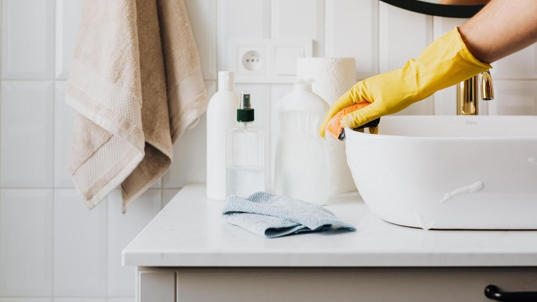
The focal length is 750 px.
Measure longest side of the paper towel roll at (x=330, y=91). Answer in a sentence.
It comes to about 0.24 meters.
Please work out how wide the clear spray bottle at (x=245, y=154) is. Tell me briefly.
Roughly 0.06 meters.
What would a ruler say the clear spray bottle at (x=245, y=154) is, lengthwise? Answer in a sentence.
It comes to about 0.17 meters.
